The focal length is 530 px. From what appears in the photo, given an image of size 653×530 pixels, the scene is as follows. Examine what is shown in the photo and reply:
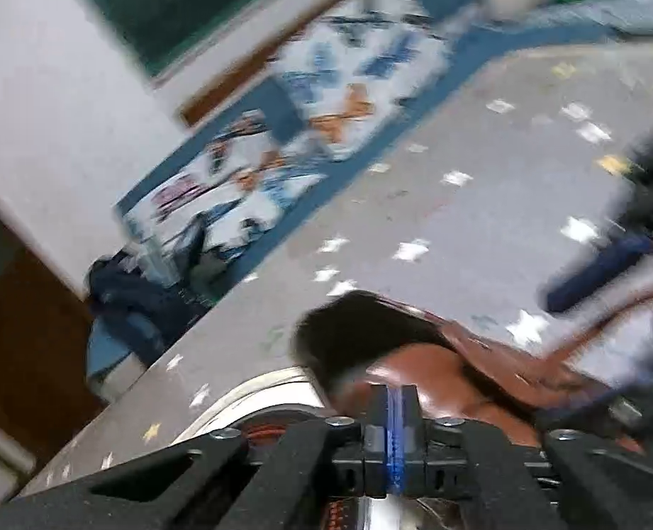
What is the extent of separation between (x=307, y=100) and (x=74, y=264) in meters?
1.143

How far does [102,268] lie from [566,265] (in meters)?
1.220

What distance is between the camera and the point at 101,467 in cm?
52.1

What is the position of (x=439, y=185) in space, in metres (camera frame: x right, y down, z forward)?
(0.110, -0.079, 0.505)

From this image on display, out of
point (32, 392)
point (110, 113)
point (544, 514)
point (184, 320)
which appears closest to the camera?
point (544, 514)

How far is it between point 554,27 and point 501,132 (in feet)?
4.481

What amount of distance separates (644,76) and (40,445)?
107.75 inches

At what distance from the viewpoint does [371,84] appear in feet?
5.799

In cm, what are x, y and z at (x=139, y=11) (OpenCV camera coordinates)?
(-97.7, -126.3, 232.3)

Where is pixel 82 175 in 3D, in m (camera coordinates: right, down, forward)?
(-0.974, -0.351, 1.911)

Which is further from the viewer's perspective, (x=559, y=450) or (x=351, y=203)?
(x=351, y=203)

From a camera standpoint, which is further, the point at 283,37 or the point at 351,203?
the point at 283,37

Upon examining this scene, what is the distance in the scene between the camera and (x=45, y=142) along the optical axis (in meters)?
1.823

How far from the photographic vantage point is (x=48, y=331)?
2240 millimetres

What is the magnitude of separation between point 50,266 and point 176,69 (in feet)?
3.611

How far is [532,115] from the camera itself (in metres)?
0.492

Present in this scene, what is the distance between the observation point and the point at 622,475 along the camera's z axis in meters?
0.073

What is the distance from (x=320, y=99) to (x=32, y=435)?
206.4 cm

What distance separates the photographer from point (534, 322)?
29.8 centimetres

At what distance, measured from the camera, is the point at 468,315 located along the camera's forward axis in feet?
1.122

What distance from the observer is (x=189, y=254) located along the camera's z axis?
135.6cm

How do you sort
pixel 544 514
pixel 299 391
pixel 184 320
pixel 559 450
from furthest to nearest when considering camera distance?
pixel 184 320 > pixel 299 391 > pixel 559 450 > pixel 544 514

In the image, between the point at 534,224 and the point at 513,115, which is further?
the point at 513,115
